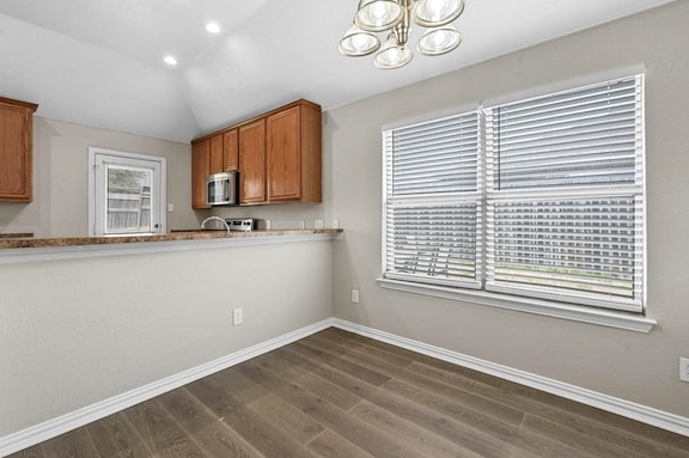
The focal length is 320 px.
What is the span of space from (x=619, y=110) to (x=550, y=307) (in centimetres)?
128

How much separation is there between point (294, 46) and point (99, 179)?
3249 mm

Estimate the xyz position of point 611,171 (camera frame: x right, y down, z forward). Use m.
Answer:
(1.62, -0.35, 2.01)

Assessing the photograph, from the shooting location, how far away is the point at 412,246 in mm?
2937

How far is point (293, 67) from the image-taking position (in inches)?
124

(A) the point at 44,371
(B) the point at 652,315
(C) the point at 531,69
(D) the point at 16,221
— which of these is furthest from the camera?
(D) the point at 16,221

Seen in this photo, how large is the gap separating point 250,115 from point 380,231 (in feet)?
7.84

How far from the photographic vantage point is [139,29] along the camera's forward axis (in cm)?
293

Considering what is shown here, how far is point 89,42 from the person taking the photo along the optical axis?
3128 mm

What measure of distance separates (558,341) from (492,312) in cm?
42

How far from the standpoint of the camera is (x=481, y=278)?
2550 millimetres

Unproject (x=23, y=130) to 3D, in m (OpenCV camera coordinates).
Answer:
(-3.44, -1.05, 3.24)

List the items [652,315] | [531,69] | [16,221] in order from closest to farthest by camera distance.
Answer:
[652,315] → [531,69] → [16,221]

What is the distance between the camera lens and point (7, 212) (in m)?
3.42

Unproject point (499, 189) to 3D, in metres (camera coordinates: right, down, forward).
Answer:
(1.16, -0.30, 2.46)

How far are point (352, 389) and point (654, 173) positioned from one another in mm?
2223

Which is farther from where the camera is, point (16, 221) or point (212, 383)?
point (16, 221)

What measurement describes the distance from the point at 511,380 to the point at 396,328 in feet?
3.18

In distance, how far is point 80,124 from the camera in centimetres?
392

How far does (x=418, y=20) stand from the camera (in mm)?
1320

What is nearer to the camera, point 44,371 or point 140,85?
point 44,371

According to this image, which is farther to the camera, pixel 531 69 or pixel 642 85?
pixel 531 69

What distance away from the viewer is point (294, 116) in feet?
11.2
